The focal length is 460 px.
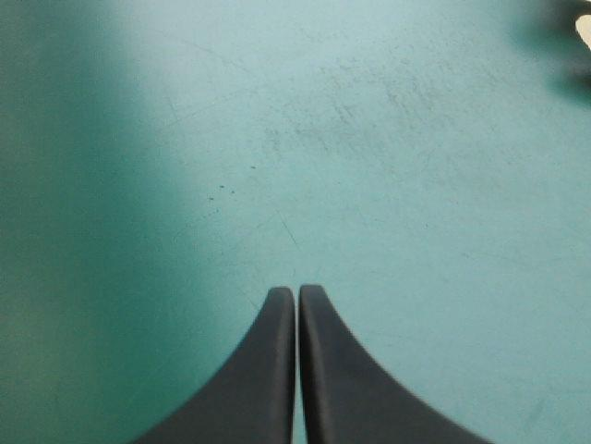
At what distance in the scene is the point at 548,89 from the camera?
40.5 cm

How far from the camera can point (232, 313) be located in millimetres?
279

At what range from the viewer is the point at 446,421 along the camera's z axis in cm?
6.3

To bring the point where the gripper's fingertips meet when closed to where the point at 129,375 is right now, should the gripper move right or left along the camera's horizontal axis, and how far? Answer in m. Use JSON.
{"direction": "left", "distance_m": 0.092}

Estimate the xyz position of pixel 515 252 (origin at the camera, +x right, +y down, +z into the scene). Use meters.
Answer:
(0.146, 0.035, 0.300)

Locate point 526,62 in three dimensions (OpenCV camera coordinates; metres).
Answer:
(0.219, -0.128, 0.431)

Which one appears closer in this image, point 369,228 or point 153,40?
point 369,228

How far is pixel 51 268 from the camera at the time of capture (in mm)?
302

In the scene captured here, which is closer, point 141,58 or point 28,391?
point 28,391

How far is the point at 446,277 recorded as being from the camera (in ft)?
0.952

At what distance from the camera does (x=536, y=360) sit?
256mm

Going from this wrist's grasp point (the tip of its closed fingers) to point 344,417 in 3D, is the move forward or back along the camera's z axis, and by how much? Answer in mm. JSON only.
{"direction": "back", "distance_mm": 57}

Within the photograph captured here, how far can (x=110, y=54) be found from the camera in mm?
455

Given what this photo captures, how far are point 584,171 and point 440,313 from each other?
17.0cm

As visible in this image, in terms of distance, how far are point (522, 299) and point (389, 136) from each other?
0.158 m

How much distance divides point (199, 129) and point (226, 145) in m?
0.032

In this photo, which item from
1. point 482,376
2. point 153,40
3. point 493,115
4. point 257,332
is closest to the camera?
point 257,332

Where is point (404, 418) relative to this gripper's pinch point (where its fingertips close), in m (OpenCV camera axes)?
(0.014, -0.002, -0.057)

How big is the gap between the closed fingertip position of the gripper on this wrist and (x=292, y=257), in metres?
0.183

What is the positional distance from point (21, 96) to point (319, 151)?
27.6 cm

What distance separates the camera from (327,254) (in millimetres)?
303

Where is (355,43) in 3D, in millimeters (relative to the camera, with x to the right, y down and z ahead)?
(63, -155, 458)

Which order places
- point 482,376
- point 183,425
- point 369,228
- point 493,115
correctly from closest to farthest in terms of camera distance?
point 183,425
point 482,376
point 369,228
point 493,115

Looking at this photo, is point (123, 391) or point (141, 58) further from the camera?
point (141, 58)

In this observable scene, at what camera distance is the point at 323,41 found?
46.3 centimetres

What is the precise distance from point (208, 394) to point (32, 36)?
517mm

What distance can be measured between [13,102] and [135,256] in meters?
0.217
